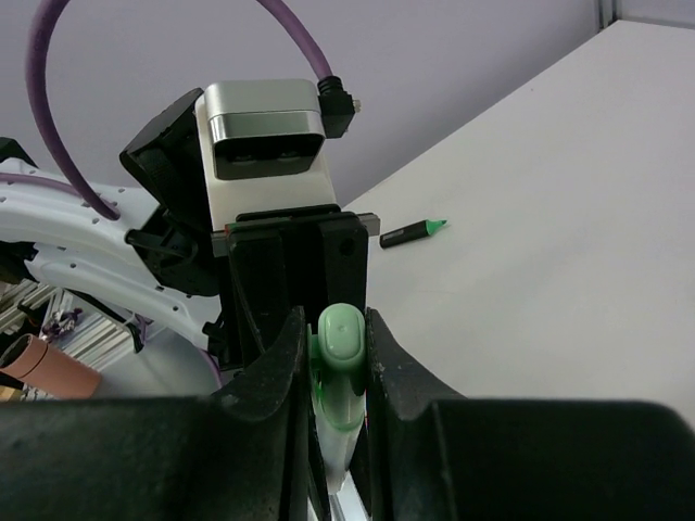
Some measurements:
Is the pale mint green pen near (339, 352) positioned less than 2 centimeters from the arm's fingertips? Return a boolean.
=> false
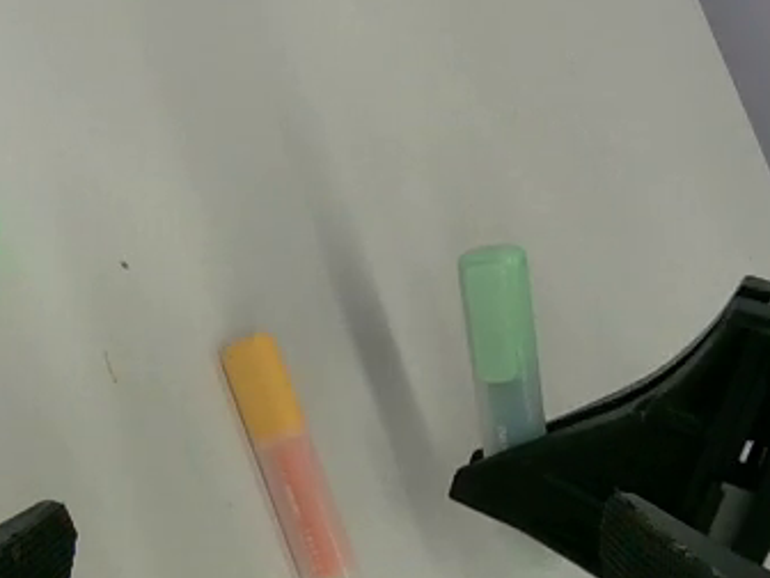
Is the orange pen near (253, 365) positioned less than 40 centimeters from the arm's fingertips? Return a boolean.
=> true
